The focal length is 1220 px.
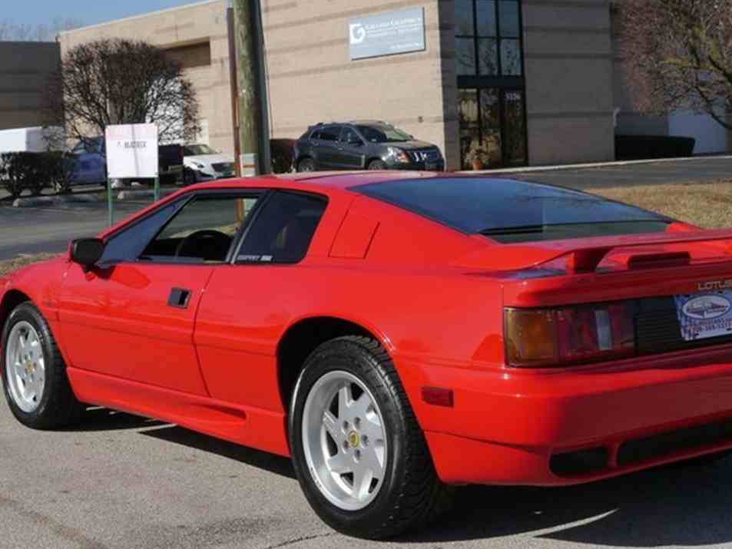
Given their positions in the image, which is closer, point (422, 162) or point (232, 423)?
point (232, 423)

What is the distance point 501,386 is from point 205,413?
1.90m

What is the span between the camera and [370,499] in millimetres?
4763

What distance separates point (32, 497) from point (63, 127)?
34393 mm

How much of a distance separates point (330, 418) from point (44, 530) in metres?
1.27

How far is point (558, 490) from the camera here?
18.0 ft

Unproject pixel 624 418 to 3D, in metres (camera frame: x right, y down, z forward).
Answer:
(0.92, 0.51, 4.34)

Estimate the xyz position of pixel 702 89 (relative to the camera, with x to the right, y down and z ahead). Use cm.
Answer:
(674, -371, 2431)

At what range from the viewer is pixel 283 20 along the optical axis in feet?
159

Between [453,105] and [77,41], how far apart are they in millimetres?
23687

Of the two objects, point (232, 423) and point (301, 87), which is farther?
point (301, 87)

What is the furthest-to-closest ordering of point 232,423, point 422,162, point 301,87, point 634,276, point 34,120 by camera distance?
point 34,120 → point 301,87 → point 422,162 → point 232,423 → point 634,276

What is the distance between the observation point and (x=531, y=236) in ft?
16.6

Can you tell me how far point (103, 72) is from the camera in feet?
122

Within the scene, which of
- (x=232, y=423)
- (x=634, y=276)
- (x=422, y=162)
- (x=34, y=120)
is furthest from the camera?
(x=34, y=120)

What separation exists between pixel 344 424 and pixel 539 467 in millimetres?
909

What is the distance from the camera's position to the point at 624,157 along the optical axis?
4998 cm

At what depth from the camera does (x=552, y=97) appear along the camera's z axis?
153 feet

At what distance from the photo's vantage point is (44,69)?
6078 centimetres

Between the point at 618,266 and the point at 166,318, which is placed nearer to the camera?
the point at 618,266

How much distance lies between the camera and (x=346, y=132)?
109 feet

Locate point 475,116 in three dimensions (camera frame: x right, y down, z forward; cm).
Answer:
(399, -575, 4434)

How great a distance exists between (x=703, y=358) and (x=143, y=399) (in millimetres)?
2835
